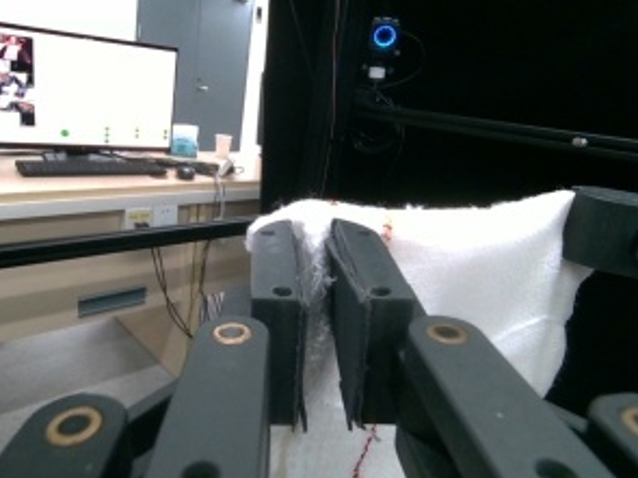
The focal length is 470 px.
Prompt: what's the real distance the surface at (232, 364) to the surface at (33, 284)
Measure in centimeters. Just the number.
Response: 134.5

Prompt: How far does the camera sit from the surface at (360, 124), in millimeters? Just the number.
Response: 1330

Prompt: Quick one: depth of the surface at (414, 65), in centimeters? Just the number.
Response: 123.8

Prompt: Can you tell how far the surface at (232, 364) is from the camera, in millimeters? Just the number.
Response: 64

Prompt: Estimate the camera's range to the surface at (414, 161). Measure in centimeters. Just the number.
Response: 130.4

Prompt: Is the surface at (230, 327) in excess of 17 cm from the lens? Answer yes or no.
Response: No

